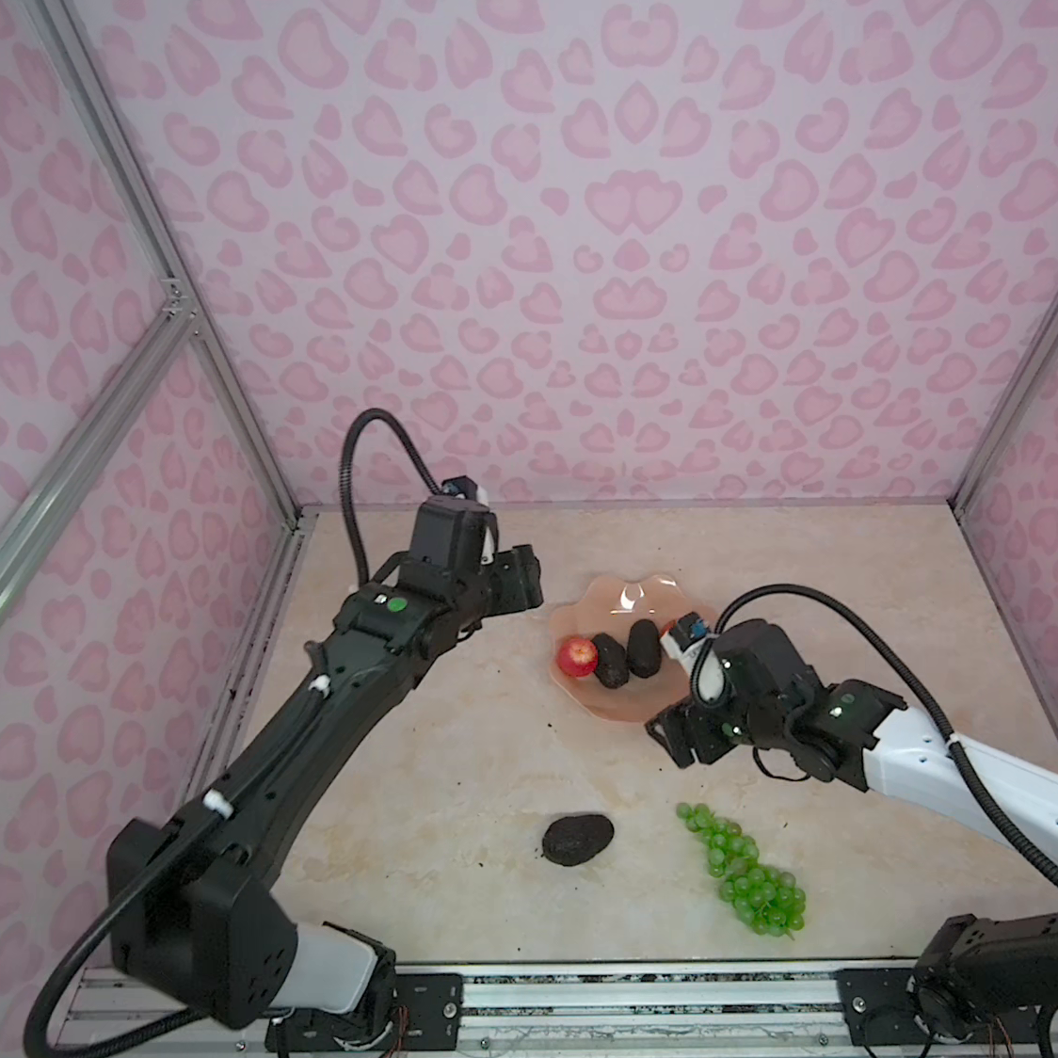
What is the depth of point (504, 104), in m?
0.811
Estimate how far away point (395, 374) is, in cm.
106.6
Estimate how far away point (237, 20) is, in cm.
74.0
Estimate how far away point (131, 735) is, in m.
0.874
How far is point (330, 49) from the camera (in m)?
0.769
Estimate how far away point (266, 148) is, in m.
0.834
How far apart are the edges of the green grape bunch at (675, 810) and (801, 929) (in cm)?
18.7
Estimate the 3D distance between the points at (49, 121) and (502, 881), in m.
0.965
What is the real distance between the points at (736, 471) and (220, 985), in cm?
102.0
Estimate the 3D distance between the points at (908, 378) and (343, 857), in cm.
104.2
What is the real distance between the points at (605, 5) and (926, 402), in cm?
71.2
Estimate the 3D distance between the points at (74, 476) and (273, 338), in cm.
38.6
